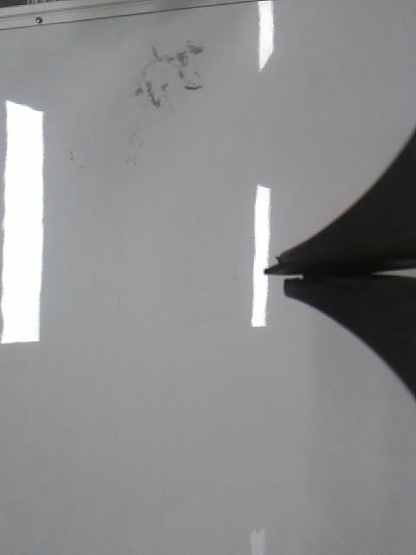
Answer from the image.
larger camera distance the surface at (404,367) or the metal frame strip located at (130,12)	The metal frame strip located at (130,12).
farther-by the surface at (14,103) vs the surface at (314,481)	5.3 centimeters.
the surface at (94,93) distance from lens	37.2 centimeters.
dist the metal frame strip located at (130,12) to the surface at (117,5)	1.4 centimeters.
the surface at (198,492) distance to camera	35.0 centimeters.
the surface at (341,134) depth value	33.1 centimeters.
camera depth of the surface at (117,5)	36.7 centimeters.
